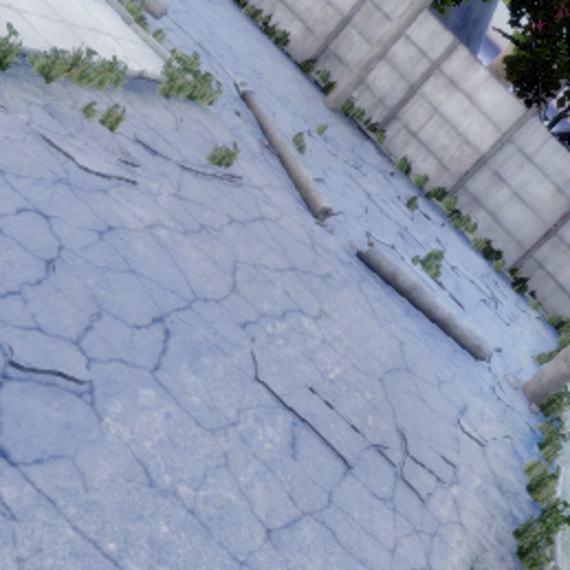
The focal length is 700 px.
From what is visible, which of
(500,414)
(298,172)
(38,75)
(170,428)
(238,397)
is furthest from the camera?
(298,172)

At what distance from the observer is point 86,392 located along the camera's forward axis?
5698mm

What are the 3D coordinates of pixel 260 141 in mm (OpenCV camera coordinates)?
(-345, -2625, 13148)

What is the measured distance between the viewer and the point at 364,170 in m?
17.2

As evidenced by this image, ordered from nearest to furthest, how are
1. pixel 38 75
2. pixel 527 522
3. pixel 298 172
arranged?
pixel 527 522 < pixel 38 75 < pixel 298 172

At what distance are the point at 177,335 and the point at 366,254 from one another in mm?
5507

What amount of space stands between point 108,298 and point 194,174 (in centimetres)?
373

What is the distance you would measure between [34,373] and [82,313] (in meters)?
0.92

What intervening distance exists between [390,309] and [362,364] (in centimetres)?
241

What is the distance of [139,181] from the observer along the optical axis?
28.6ft

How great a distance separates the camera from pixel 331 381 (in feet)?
27.0

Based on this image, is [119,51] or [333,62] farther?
[333,62]

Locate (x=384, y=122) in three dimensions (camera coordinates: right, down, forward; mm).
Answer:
(3052, -4868, 20765)

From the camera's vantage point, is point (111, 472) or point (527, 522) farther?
point (527, 522)

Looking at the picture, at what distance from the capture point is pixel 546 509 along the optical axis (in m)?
9.29

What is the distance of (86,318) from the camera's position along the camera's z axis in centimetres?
628

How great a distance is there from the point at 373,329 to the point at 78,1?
23.4ft

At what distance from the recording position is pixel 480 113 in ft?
64.3

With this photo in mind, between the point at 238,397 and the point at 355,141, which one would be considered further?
the point at 355,141

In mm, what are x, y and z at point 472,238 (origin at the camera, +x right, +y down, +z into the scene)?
(5501, -1356, 19825)

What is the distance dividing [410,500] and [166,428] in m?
3.01

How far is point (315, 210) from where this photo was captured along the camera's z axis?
1201cm

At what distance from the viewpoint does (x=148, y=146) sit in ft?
31.6
